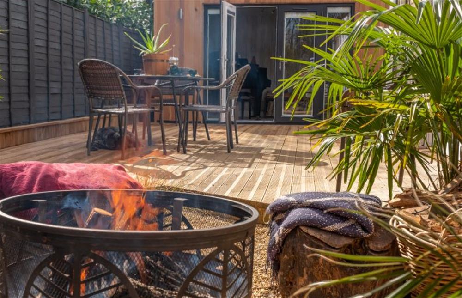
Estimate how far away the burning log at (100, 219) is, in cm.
184.6
